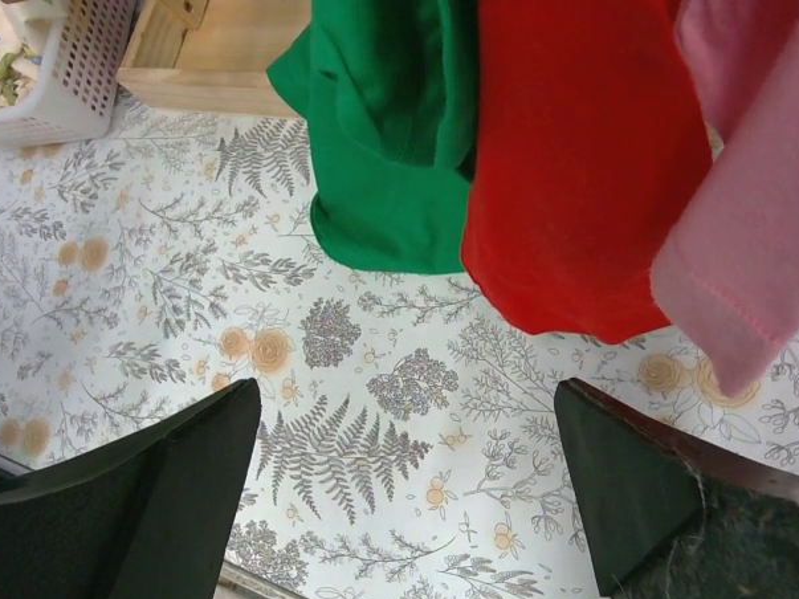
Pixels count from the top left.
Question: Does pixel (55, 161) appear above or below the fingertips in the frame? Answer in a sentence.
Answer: Pixel (55, 161) appears above the fingertips in the frame.

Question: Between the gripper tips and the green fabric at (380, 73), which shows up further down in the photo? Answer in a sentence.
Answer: The gripper tips are further down in the photo.

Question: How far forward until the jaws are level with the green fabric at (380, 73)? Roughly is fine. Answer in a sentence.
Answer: Measured along the approach axis, the fingertips are short of the green fabric at (380, 73) by 0.09 m.

